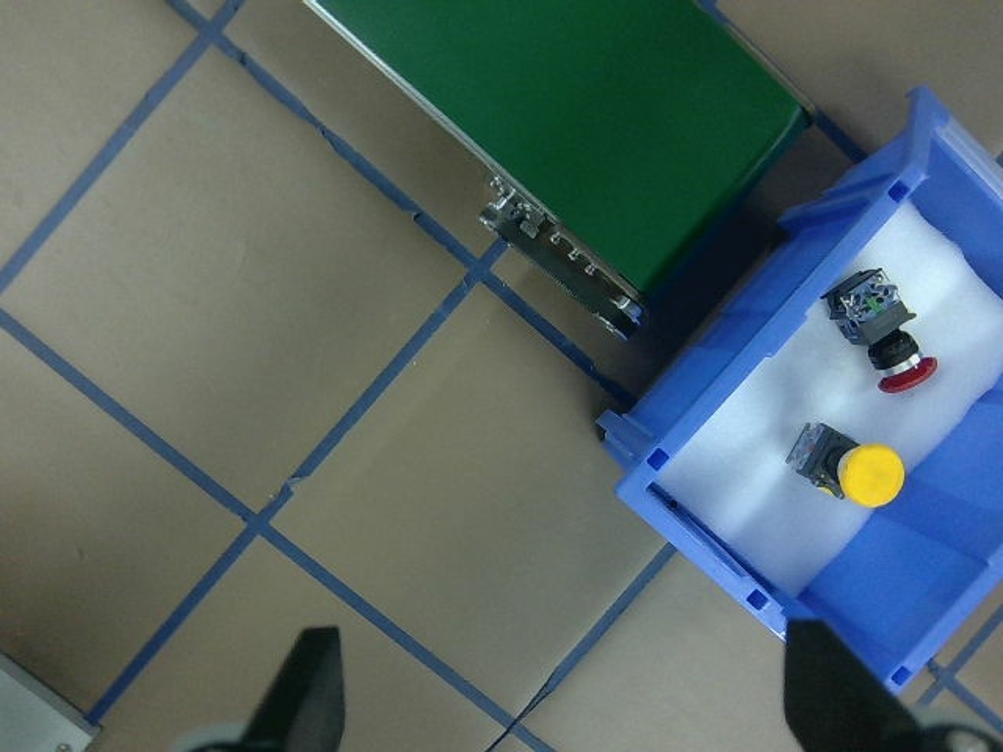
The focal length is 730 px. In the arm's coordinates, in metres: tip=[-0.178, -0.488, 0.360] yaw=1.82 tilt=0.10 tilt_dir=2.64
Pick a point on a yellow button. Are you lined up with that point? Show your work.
Yellow button: at (872, 470)
Where the gripper would land: (487, 438)
Offset right in the image ≈ 0.223 m
Offset up in the image ≈ -0.013 m
Image right, in the arm's axes = (cos(yaw), sin(yaw)) = (cos(1.82), sin(1.82)) = (-0.247, 0.969)
Image up, in the arm's axes = (-sin(yaw), cos(yaw)) = (-0.969, -0.247)
Move = offset right × image right + offset up × image up = 0.223 × (-0.247, 0.969) + (-0.013) × (-0.969, -0.247) = (-0.042, 0.219) m
Target = tip + move = (-0.178, -0.488) + (-0.042, 0.219) = (-0.220, -0.269) m
Length of the move = √((-0.042)² + 0.219²) = 0.223 m
Lined up (within 0.02 m)? 0.223 ≥ 0.02, so no
